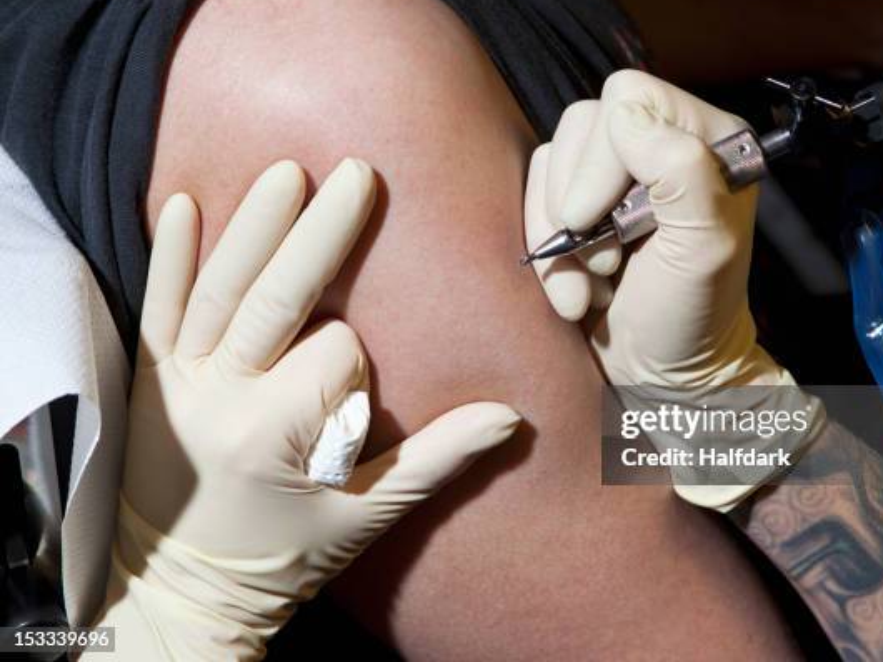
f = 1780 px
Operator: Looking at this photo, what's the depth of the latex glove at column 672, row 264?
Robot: Roughly 618 mm.
